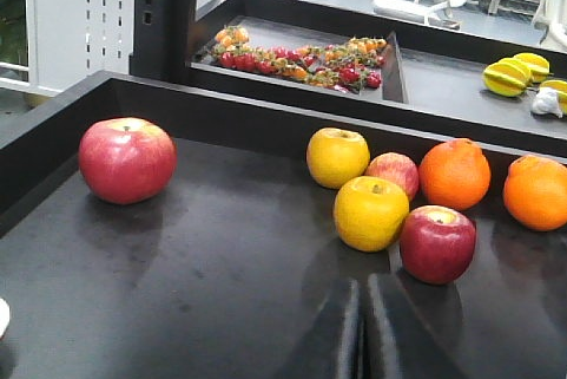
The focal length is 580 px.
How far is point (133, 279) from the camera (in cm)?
52.5
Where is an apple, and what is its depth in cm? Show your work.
Location: (126, 154)
Endpoints: (127, 117), (127, 203)
Size in pixels = 203 − 117 = 86 px
Physical size ≈ 9.2 cm
Distance from the camera = focal length × physical size ÷ size in pixels = 580 × 9.2 ÷ 86 = 62.0 cm
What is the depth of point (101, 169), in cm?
58.9
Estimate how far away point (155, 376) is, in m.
0.432
